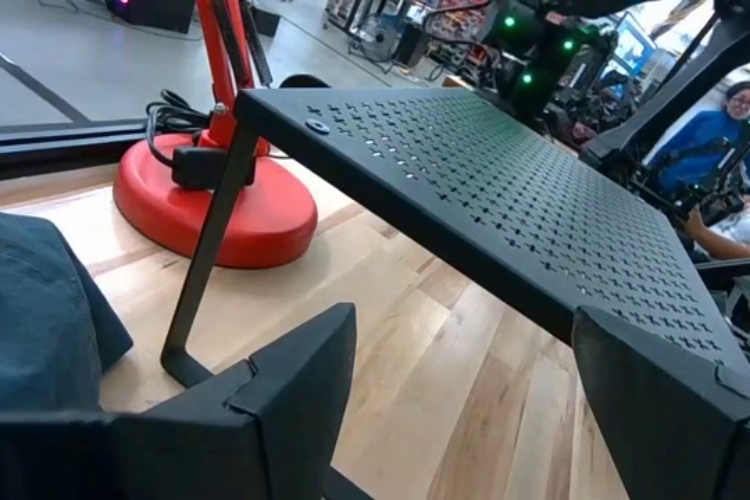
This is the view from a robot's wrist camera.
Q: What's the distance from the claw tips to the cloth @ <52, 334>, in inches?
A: 6.7 inches
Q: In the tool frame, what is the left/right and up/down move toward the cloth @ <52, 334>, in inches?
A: left 6.1 inches, down 1.3 inches
